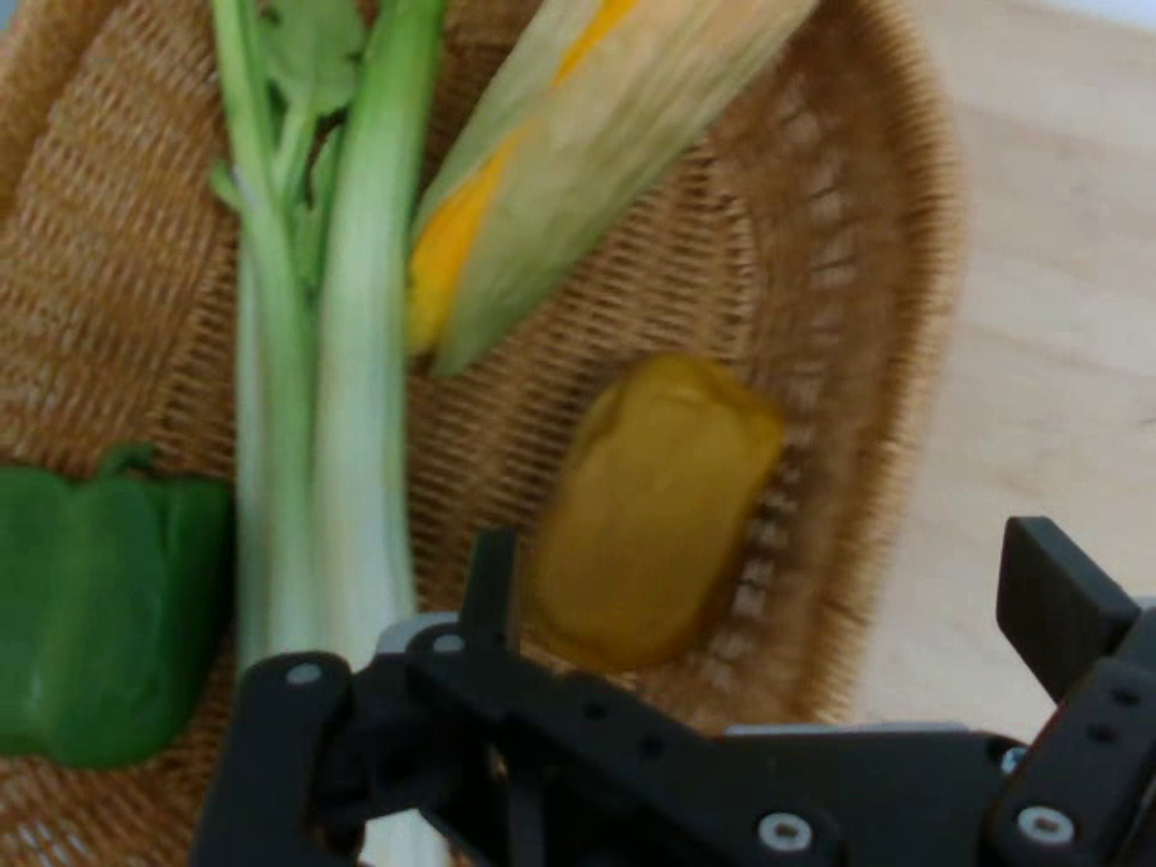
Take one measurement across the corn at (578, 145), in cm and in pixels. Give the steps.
True span ≈ 4.8 cm
Opposite edges: (499, 72), (634, 197)
Apparent span = sqrt((634 - 499)^2 + (197 - 72)^2) = 184 px
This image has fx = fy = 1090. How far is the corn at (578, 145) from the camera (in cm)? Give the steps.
Distance = focal length * true span / apparent span = 1090 * 4.8 / 184 = 28.4 cm
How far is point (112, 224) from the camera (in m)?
0.347
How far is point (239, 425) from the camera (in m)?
0.321
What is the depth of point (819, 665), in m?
0.262
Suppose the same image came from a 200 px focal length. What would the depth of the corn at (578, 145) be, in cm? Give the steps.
Distance = focal length * true span / apparent span = 200 * 4.8 / 184 = 5.2 cm
